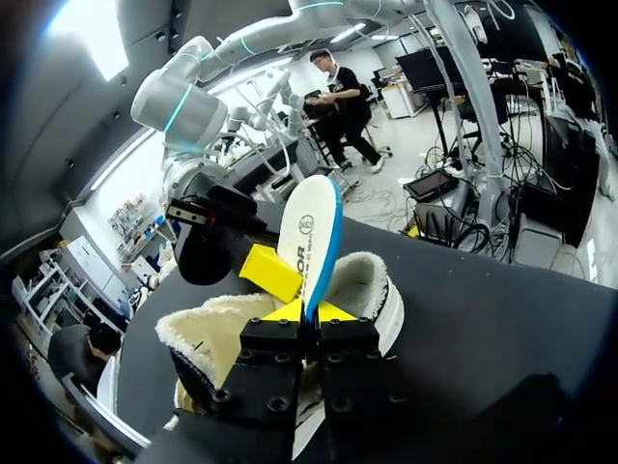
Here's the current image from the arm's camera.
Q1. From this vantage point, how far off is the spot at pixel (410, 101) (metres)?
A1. 2.897 metres

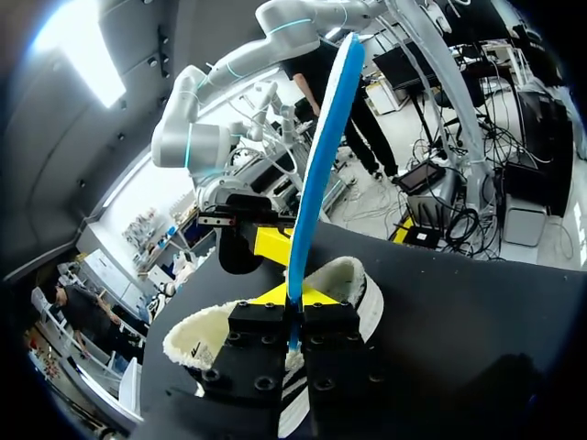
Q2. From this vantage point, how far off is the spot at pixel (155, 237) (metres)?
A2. 3.810 metres

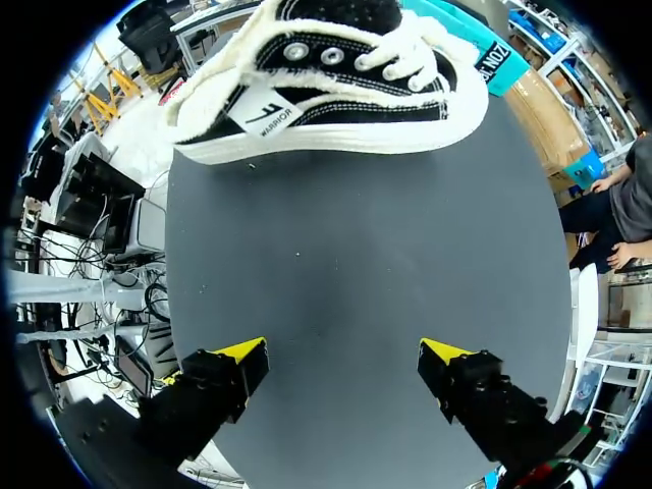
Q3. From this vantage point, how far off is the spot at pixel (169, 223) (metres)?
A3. 0.189 metres

